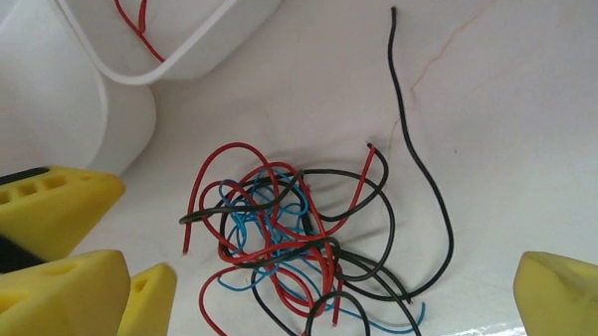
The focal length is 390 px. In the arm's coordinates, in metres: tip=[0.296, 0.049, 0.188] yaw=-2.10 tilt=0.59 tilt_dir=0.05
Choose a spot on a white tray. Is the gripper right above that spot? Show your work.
White tray: pixel (254, 3)
Spot straight below the gripper: (413, 188)
Gap right in the picture ≈ -0.096 m
Gap up in the picture ≈ 0.121 m
Picture right, in the arm's axes = (cos(yaw), sin(yaw)) = (cos(-2.10), sin(-2.10)) = (-0.505, -0.863)
Picture up, in the arm's axes = (-sin(yaw), cos(yaw)) = (0.863, -0.505)
Move = gap right · picture right + gap up · picture up = -0.096 · (-0.505, -0.863) + 0.121 · (0.863, -0.505) = (0.153, 0.022) m
Target = tip + move = (0.296, 0.049) + (0.153, 0.022) = (0.449, 0.071) m
Length of the move = √(0.153² + 0.022²) = 0.155 m
Lined up (within 0.02 m)? 0.155 ≥ 0.02, so no
